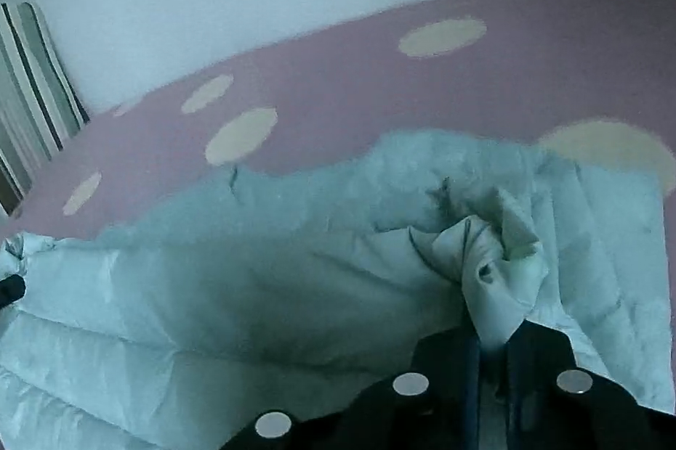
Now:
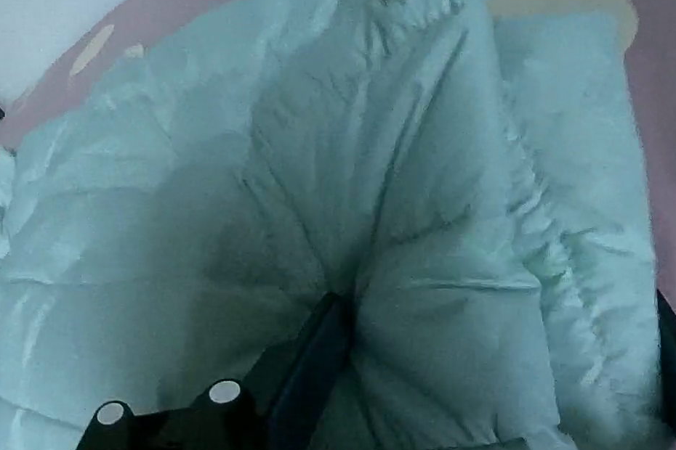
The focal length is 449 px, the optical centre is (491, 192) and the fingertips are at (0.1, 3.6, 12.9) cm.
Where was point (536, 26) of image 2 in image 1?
[611, 176]
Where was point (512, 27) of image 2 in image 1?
[596, 176]
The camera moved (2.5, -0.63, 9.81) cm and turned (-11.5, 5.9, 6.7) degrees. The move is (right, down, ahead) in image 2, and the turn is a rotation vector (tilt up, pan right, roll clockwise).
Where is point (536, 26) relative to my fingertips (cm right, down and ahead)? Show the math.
Match in image 1: (611, 176)
Lens distortion: too large to triangulate
Depth by eye ≈ 14.5 cm
Right of the camera ≈ 1.5 cm
Down from the camera ≈ -5.7 cm
Offset = (right, down, depth) − fingertips = (1.5, -5.7, 14.5) − (0.1, 3.6, 12.9) = (1.4, -9.3, 1.6) cm
Is that point where the fingertips would close? no
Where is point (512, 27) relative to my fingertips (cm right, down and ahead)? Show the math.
Match in image 1: (596, 176)
Lens distortion: too large to triangulate
Depth by eye ≈ 14.6 cm
Right of the camera ≈ 0.7 cm
Down from the camera ≈ -5.6 cm
Offset = (right, down, depth) − fingertips = (0.7, -5.6, 14.6) − (0.1, 3.6, 12.9) = (0.6, -9.2, 1.7) cm
Is that point where the fingertips would close? no
